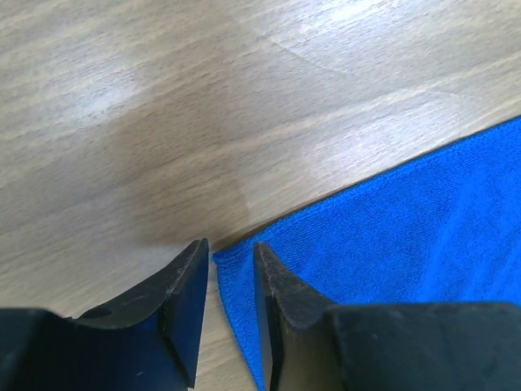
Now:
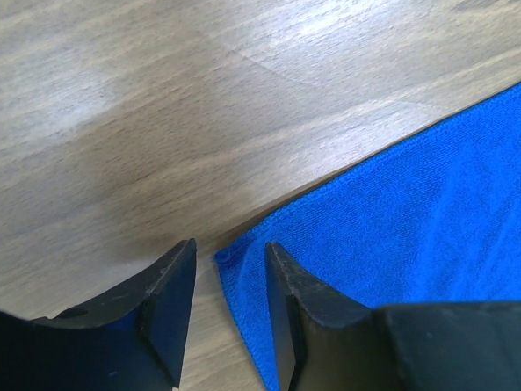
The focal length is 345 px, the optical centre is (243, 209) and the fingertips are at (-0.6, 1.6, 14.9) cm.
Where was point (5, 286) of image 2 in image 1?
[37, 263]
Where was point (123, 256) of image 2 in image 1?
[148, 238]
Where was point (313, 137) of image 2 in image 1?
[340, 126]
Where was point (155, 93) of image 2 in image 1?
[185, 78]
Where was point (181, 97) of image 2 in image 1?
[210, 83]
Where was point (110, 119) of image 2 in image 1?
[140, 102]
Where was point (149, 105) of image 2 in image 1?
[178, 90]
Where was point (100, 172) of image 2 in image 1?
[129, 155]
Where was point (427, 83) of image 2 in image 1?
[461, 73]
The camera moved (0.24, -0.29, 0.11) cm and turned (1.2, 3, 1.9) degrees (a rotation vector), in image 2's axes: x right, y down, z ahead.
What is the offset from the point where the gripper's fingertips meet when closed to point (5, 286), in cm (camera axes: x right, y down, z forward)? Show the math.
Same point in image 1: (37, 263)
Lens distortion: small
Without the rotation = (37, 263) rotated by (-1.2, -3, -1.9) degrees = (13, 280)
Disparity in x = 13 − 5 = 8 px, too small to triangulate
Estimated depth ≈ 14.6 cm
Right of the camera = (x − centre x) × depth / focal length = (5 − 243) × 14.6 / 345 = -10.1 cm
Down from the camera = (y − centre y) × depth / focal length = (286 − 209) × 14.6 / 345 = 3.3 cm
Offset = (right, down, depth) − fingertips = (-10.1, 3.3, 14.6) − (-0.6, 1.6, 14.9) = (-9.5, 1.7, -0.3) cm
If I closed now, would that point be between the fingertips? no
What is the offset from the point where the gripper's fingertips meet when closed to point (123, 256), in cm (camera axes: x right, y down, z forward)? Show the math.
Same point in image 1: (148, 238)
Lens distortion: small
Without the rotation = (148, 238) rotated by (-1.2, -3, -1.9) degrees = (129, 249)
Disparity in y = 249 − 256 = -7 px, too small to triangulate
Estimated depth ≈ 15.5 cm
Right of the camera = (x − centre x) × depth / focal length = (123 − 243) × 15.5 / 345 = -5.4 cm
Down from the camera = (y − centre y) × depth / focal length = (256 − 209) × 15.5 / 345 = 2.1 cm
Offset = (right, down, depth) − fingertips = (-5.4, 2.1, 15.5) − (-0.6, 1.6, 14.9) = (-4.8, 0.5, 0.6) cm
If I closed now, would that point be between the fingertips? maybe
